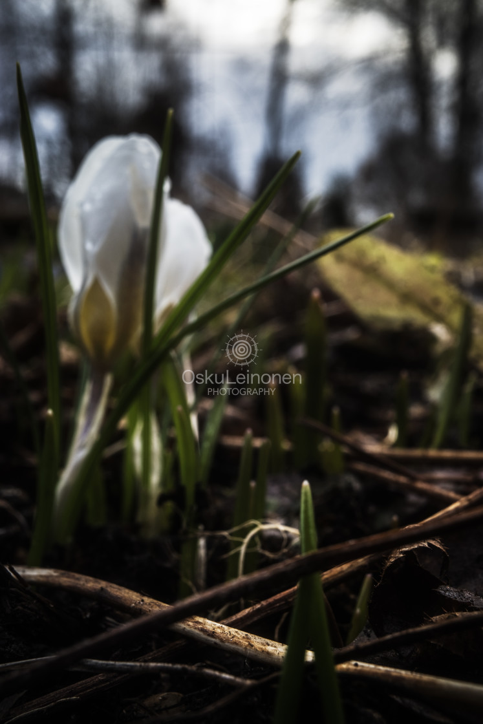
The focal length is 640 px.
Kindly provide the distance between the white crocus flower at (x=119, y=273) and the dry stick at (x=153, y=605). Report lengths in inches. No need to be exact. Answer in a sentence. They're about 3 inches apart.
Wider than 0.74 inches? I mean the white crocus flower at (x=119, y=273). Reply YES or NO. YES.
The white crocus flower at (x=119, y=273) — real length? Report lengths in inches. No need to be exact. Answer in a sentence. I'd put the white crocus flower at (x=119, y=273) at 4 inches.
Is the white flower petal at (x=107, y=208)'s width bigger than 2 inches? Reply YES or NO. NO.
